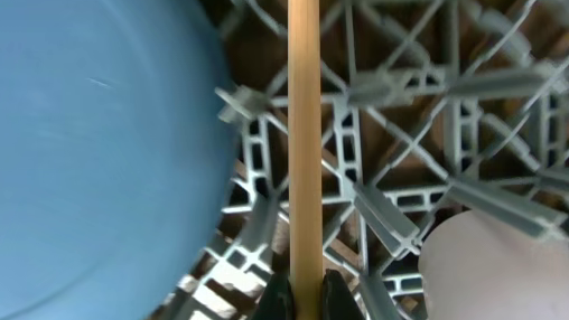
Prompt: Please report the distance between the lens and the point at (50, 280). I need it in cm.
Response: 11.7

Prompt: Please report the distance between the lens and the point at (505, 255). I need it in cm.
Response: 14.6

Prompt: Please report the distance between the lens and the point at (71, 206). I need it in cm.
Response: 11.7

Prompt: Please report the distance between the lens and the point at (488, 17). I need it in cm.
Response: 18.0

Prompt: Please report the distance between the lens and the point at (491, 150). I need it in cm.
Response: 19.0

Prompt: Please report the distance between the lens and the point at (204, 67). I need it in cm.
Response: 13.8

